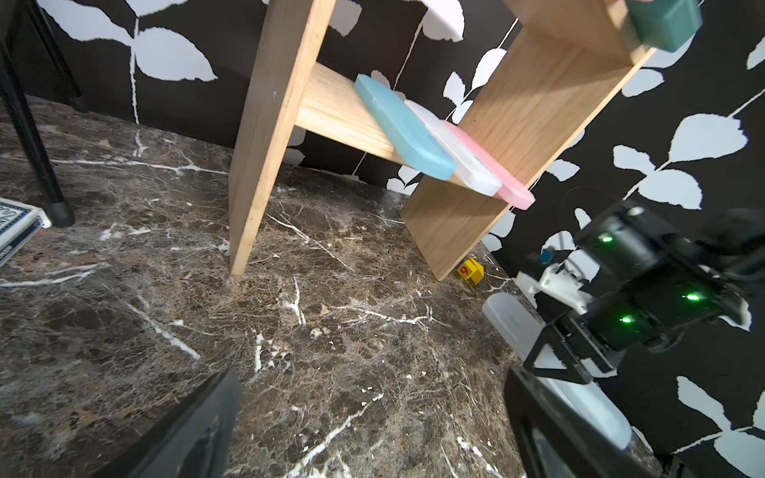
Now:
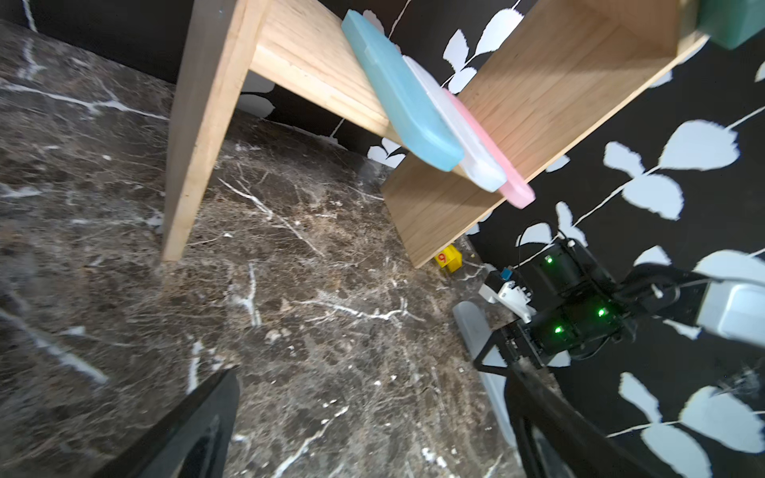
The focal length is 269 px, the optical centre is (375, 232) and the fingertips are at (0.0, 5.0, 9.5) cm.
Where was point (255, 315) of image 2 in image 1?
[300, 316]
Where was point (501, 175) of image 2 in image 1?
[497, 181]
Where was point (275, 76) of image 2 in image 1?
[310, 127]
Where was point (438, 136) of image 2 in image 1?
[433, 154]
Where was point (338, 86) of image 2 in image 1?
[354, 128]
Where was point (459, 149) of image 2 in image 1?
[451, 162]
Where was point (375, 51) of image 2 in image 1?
[379, 100]
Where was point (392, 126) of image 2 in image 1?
[396, 151]
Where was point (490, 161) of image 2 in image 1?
[485, 171]
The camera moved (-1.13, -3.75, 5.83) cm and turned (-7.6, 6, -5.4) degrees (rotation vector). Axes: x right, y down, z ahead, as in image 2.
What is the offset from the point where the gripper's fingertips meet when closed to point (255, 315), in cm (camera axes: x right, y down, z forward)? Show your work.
In image 1: (300, 316)
Lens distortion: small
Without the rotation = (300, 316) rotated by (7.6, -6, 5.4) degrees = (265, 272)
Disparity in y = 272 - 315 = -43 px
Pixels from centre = 272 - 232 = 40 px
Depth = (focal length * move down - pixels from centre * move ahead) / disparity = (269 * (-3.75) - 40 * 5.83) / (-43) = (-1008.75 - 233.2) / (-43) = -1241.95 / (-43) = 28.9 cm
Right of the camera: about -12.9 cm
Down from the camera: about 8.4 cm
From the fingertips = (right, down, depth) - fingertips = (-12.9, 8.4, 28.9) - (0.0, 5.0, 9.5) = (-12.9, 3.4, 19.4) cm
Between the fingers? no
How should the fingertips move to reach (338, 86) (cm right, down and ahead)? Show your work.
In image 1: (354, 128)
Lens distortion: small
Without the rotation = (354, 128) rotated by (7.6, -6, 5.4) degrees = (336, 80)
Disparity in y = 80 - 86 = -6 px, too small to triangulate
Depth by eye: about 19.1 cm
Right of the camera: about -2.6 cm
Down from the camera: about -9.7 cm
From the fingertips = (right, down, depth) - fingertips = (-2.6, -9.7, 19.1) - (0.0, 5.0, 9.5) = (-2.6, -14.7, 9.6) cm
Between the fingers? no
